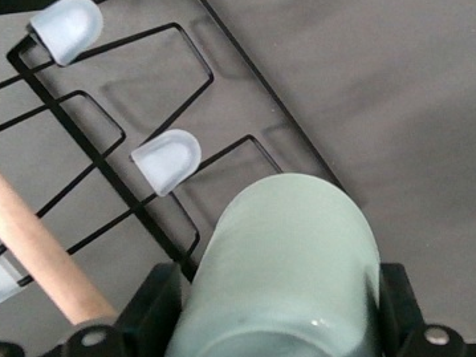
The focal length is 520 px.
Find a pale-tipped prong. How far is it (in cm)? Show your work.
Position in the image: (167, 161)
Edges: (143, 177), (197, 140)
Apparent span = sqrt((197 - 143)^2 + (177 - 140)^2) = 65 px
Physical span: about 2.5 cm
Depth = focal length * physical span / apparent span = 520 * 2.5 / 65 = 20.0 cm
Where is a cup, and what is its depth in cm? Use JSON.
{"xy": [279, 285], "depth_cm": 12.6}
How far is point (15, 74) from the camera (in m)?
0.35
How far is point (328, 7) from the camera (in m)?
0.33
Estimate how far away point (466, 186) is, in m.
0.35
